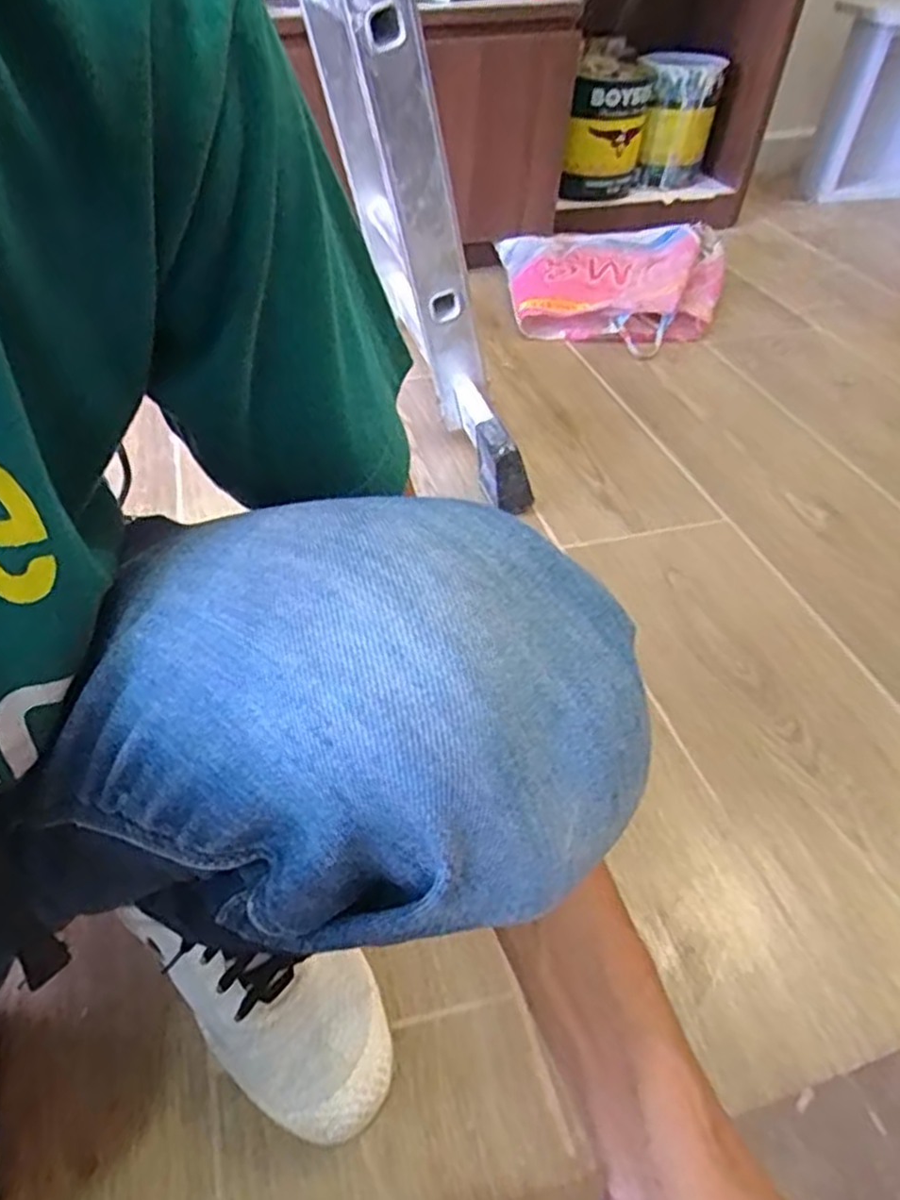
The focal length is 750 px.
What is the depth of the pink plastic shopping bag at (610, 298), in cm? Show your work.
Edges: (509, 297), (724, 279)
True size ≈ 36.5 cm
Size in the image = √((724 - 509)² + (297 - 279)²) = 216 px
Depth = focal length · true size / size in the image = 750 · 36.5 / 216 = 126.7 cm
